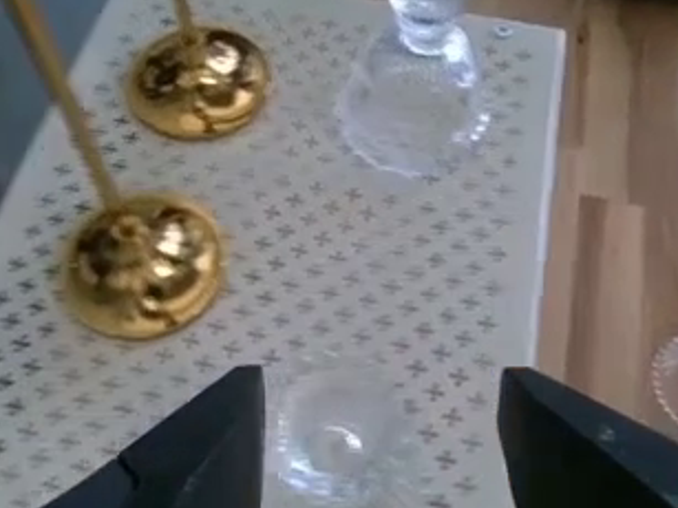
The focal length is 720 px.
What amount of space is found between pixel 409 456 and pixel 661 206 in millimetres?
329

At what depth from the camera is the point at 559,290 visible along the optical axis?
46.7cm

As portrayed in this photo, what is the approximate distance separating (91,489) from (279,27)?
0.327 meters

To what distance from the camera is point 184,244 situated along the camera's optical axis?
0.284 m

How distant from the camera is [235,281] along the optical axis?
0.292 meters

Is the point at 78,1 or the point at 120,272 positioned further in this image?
the point at 78,1

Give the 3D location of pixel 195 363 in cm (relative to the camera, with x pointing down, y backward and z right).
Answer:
(4.2, -27.5, -5.6)

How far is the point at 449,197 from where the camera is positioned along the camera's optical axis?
1.028 ft

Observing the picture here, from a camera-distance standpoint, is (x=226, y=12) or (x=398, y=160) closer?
(x=398, y=160)

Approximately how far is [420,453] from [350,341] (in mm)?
51

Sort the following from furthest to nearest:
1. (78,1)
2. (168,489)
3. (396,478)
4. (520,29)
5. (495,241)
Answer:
(78,1) > (520,29) > (495,241) > (396,478) > (168,489)

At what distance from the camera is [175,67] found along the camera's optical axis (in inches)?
12.96

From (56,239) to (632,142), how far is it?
41.0 centimetres

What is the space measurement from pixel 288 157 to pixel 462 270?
0.306ft

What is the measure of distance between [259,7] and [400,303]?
0.587 feet

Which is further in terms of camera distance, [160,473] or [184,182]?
[184,182]

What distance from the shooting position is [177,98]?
1.066ft

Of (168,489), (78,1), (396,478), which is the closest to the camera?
(168,489)

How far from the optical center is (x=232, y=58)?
33.2 centimetres

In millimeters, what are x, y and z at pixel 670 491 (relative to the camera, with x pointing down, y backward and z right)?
(22, -67, 31)

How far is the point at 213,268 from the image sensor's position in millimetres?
286

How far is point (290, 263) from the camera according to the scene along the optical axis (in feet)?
0.973

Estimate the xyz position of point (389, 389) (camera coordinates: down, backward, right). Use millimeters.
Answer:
(52, -270, 19)
